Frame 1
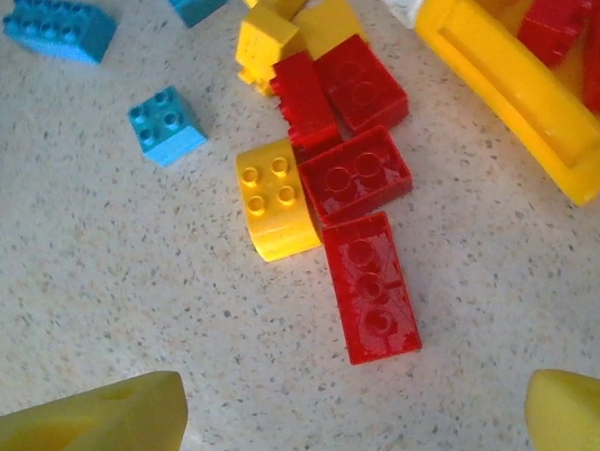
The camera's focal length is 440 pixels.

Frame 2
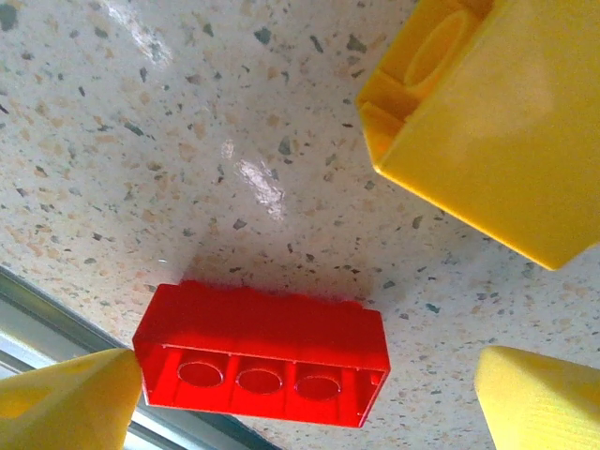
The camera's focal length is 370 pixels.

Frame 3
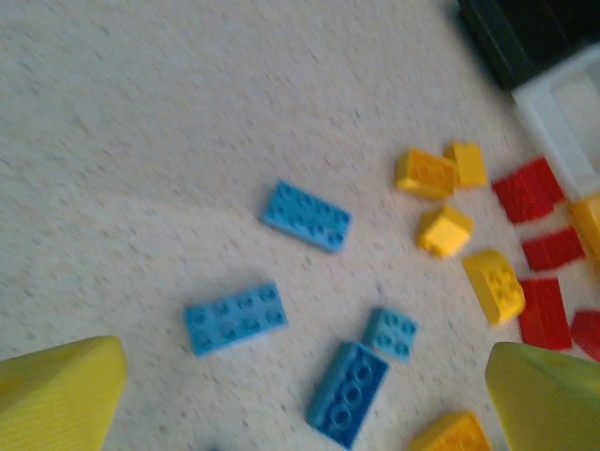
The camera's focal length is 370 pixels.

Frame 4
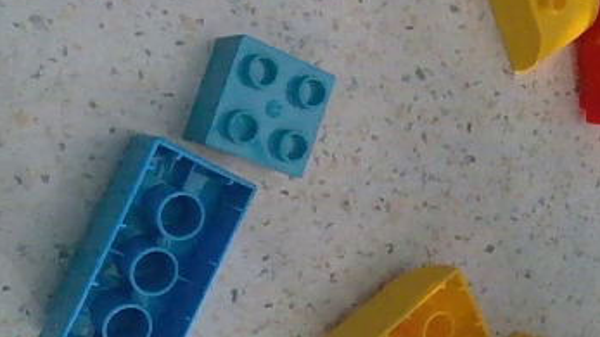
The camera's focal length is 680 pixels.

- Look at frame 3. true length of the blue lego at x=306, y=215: 0.064 m
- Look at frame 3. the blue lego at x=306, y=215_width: 0.034 m
